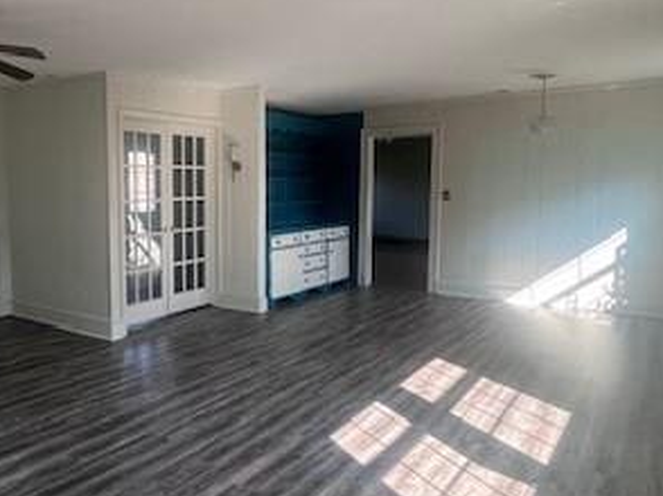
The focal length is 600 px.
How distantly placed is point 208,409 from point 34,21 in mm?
2643

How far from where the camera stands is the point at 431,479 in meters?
3.08

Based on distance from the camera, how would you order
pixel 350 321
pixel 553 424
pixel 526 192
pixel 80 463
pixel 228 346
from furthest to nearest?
pixel 526 192
pixel 350 321
pixel 228 346
pixel 553 424
pixel 80 463

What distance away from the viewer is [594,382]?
4808 millimetres

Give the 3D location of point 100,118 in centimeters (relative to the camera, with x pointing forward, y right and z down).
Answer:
(505, -211, -118)

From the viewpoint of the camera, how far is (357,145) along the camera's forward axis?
852cm

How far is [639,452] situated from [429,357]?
5.71 ft

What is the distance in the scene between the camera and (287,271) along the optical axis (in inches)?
276

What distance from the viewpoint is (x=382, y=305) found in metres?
7.16

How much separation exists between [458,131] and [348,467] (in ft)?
18.2

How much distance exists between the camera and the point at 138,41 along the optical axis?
13.2 feet

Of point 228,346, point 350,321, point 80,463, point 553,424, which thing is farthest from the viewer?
point 350,321

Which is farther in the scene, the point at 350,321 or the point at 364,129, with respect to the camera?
the point at 364,129

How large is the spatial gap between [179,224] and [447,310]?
122 inches

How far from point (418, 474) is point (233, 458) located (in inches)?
35.9

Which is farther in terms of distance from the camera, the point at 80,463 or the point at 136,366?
the point at 136,366

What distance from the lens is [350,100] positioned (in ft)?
24.9

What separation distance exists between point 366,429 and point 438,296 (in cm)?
441

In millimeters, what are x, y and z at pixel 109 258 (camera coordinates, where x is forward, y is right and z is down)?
(5165, -2060, 91)

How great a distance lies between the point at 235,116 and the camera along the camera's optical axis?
21.1ft

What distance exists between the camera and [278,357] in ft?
16.0

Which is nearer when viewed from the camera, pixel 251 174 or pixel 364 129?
pixel 251 174

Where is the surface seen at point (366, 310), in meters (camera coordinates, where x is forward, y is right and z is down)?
(6.86, 0.29, 0.67)
